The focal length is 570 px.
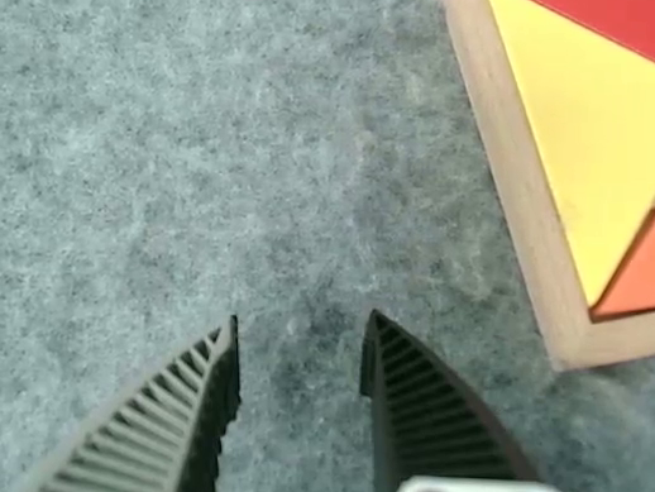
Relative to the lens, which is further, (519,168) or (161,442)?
(519,168)

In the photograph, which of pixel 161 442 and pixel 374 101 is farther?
pixel 374 101

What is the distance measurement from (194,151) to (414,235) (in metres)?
0.071

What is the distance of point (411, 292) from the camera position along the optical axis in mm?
167

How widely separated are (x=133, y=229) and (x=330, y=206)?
0.060 m

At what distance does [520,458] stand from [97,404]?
0.118 m

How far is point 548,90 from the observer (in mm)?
161

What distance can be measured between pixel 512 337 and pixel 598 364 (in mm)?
22

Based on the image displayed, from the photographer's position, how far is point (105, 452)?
8.7 cm

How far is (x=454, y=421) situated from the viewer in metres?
0.097

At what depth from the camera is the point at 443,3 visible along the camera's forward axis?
7.01 inches

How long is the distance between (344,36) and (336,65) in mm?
10

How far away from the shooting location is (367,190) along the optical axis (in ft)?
0.565

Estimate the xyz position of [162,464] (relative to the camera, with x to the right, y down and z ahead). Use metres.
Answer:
(-0.025, 0.032, 0.085)

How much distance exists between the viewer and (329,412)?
0.535 ft

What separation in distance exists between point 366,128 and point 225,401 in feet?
0.313

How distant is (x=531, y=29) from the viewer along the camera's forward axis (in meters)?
0.163

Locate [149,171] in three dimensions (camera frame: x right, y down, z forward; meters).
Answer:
(-0.054, -0.023, 0.173)

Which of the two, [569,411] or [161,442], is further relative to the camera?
[569,411]

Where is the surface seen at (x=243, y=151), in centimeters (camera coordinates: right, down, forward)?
(-2.6, -2.9, 17.4)

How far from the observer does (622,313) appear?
15.0cm
